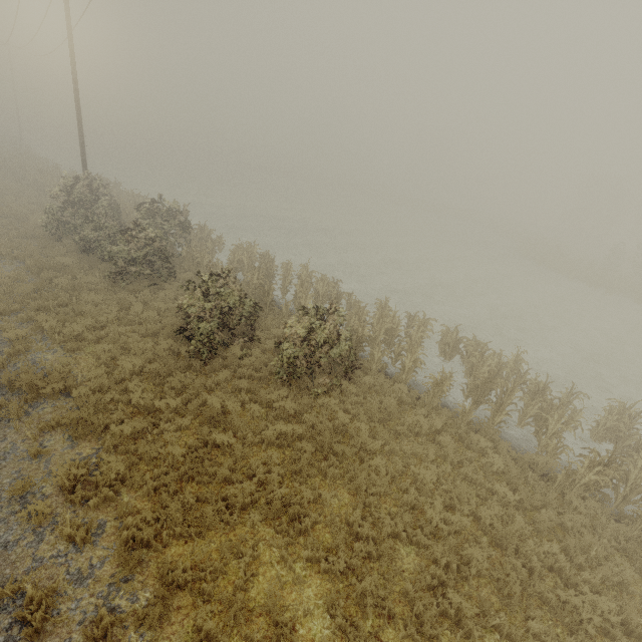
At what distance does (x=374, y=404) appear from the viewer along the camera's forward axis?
988 cm

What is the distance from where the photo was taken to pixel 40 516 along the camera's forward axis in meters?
5.95

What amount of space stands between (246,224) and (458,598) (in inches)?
1191

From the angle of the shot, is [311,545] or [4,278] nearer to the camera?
[311,545]

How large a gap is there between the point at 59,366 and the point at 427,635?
1079cm

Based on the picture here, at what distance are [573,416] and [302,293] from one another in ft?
37.0

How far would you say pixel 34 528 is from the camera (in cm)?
594

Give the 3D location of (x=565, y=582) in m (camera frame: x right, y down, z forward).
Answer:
(5.17, 5.53, 6.79)

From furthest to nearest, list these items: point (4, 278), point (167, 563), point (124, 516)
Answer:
point (4, 278) → point (124, 516) → point (167, 563)

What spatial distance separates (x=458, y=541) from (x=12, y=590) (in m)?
7.86

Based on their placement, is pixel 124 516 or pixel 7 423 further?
pixel 7 423

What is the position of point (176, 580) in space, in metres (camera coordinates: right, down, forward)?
(-2.51, 4.49, 5.55)

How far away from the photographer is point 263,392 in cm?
965

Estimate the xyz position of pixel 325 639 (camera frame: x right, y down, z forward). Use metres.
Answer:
(0.07, 5.07, 5.11)

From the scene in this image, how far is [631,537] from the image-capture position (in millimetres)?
7762

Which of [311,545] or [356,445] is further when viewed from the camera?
[356,445]

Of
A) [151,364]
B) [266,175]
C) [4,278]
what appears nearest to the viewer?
[151,364]

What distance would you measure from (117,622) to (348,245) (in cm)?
2875

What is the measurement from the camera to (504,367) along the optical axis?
12109mm

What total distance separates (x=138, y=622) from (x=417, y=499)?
5.89 meters

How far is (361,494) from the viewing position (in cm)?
751

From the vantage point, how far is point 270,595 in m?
5.80

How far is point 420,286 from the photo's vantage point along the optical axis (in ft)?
77.2
